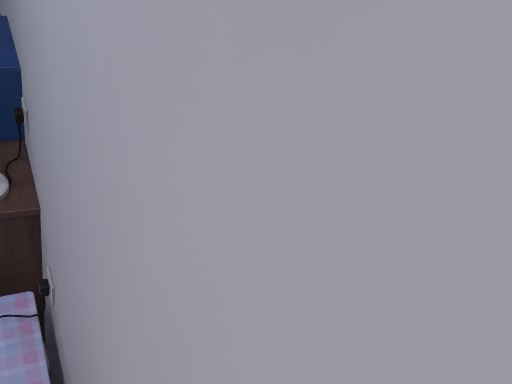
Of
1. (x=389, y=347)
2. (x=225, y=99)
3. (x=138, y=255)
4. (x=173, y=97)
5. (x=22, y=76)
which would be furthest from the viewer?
(x=22, y=76)

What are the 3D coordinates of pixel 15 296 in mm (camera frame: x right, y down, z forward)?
(-723, 314, 1422)

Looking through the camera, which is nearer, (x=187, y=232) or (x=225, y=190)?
(x=225, y=190)

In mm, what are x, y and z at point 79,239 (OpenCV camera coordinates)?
(-309, 83, 829)

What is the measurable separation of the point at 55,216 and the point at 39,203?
36.3cm

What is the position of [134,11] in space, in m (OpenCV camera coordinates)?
(-0.108, -0.161, 0.422)

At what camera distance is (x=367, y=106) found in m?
0.183

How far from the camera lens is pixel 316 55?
206 millimetres

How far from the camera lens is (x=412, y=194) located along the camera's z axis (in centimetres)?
16.8

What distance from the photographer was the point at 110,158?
0.562 metres

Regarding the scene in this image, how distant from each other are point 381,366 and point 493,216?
83mm

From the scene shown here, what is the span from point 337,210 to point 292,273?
0.053 meters

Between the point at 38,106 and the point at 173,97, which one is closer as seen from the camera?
the point at 173,97

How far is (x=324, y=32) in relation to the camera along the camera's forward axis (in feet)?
0.657

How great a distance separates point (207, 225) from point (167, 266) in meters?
0.107

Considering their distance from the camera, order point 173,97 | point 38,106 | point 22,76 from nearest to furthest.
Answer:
1. point 173,97
2. point 38,106
3. point 22,76

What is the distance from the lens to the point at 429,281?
6.52 inches

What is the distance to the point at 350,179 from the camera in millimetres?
196

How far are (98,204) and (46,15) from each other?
45.5cm

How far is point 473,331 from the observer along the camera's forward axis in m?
0.152

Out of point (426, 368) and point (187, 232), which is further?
point (187, 232)

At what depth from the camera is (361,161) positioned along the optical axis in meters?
0.189

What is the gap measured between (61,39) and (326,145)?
27.58 inches
